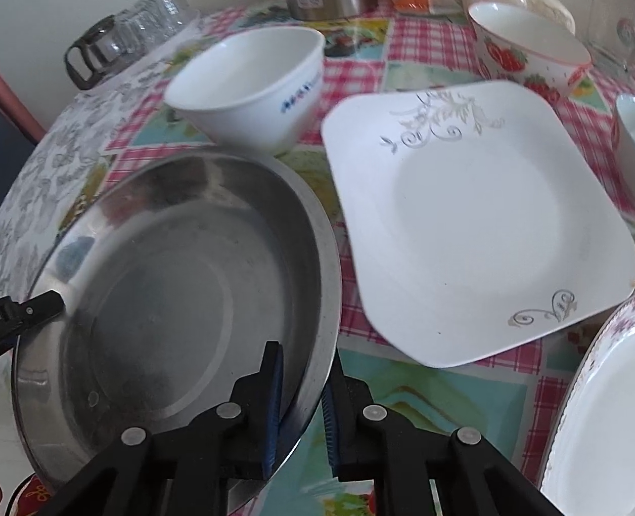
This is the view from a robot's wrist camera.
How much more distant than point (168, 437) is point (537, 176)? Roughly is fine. 10 centimeters
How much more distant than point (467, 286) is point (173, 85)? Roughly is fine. 5 centimeters
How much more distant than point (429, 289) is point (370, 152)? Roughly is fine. 4 centimeters
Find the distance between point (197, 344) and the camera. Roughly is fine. 15 centimeters
